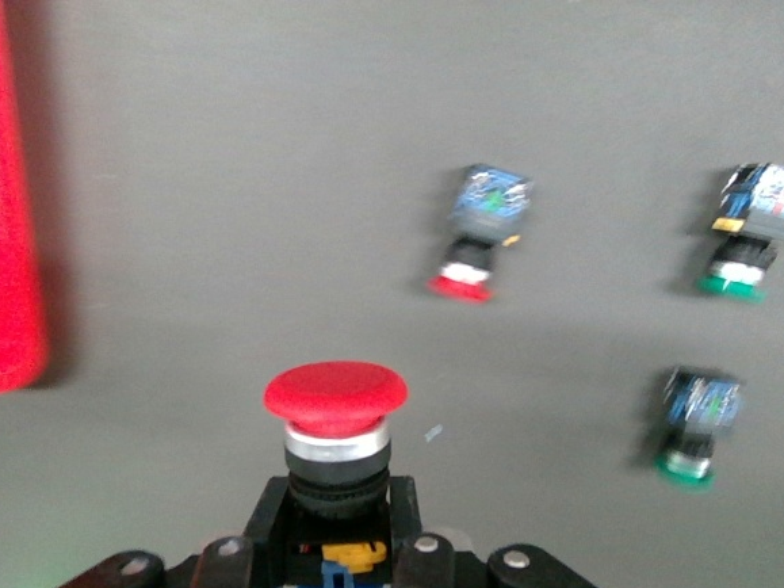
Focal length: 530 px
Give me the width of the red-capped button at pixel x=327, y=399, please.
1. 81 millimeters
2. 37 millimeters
2
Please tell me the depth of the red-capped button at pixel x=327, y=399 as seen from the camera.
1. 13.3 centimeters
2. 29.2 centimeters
1
